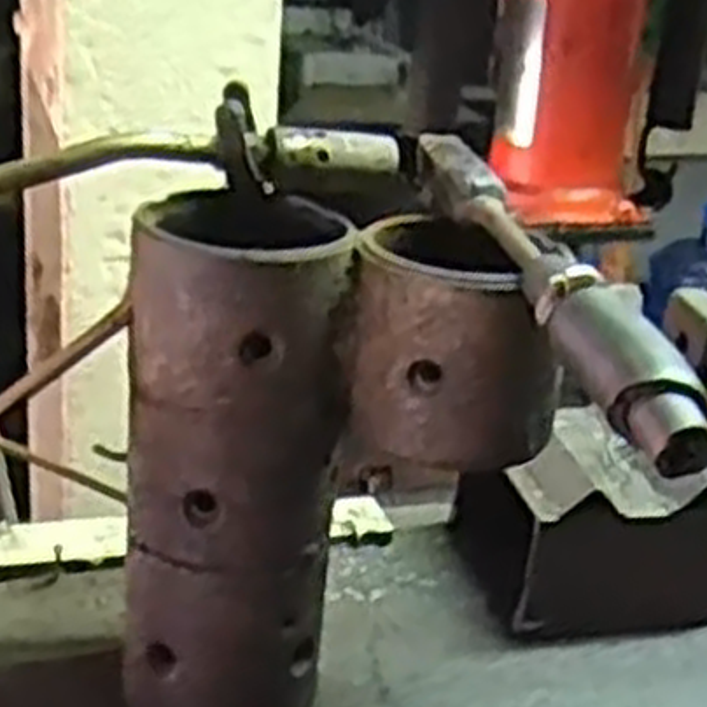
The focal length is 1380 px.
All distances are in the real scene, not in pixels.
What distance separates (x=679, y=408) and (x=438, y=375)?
140 millimetres

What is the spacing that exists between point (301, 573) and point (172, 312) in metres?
0.13

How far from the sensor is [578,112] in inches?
40.75

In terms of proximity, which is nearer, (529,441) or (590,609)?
(529,441)

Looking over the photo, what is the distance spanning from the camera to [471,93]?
104.9 cm

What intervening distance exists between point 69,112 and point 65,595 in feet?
0.93

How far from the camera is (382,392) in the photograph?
554 millimetres

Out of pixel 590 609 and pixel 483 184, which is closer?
pixel 483 184

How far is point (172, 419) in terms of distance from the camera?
55.8 cm

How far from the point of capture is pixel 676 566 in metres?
0.72

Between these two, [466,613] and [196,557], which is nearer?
[196,557]

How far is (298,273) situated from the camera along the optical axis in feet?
1.76

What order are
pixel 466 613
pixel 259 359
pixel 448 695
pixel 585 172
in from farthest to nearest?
1. pixel 585 172
2. pixel 466 613
3. pixel 448 695
4. pixel 259 359

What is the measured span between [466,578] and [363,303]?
25.6 centimetres

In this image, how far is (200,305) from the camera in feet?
1.75

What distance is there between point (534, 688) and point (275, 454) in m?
0.20

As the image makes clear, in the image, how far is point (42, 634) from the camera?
68.5cm

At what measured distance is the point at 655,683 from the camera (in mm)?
680

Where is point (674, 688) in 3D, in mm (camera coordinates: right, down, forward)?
(161, 168, 678)

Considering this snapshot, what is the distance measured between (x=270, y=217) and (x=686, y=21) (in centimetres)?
60.3

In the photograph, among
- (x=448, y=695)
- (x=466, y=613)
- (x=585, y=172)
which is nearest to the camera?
(x=448, y=695)

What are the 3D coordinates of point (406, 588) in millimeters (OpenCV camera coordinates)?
(29, 128, 744)

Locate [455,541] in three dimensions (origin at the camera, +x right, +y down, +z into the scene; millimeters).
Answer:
(58, 107, 782)
